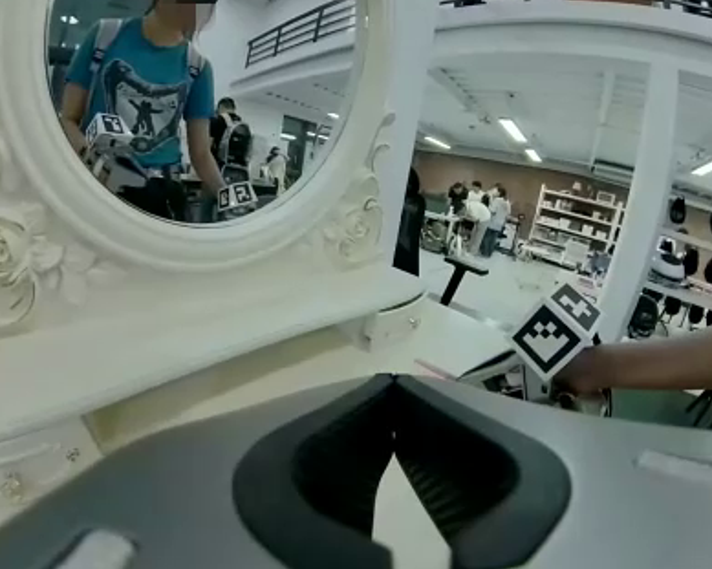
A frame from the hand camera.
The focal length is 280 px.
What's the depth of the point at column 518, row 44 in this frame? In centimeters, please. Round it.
153 cm
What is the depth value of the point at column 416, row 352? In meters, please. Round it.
0.49 m
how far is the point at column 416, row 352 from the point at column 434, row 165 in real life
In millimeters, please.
4924 mm
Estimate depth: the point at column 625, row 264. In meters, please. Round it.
1.48 m
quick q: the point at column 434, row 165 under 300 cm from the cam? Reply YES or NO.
NO
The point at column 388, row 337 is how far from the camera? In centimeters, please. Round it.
48 cm
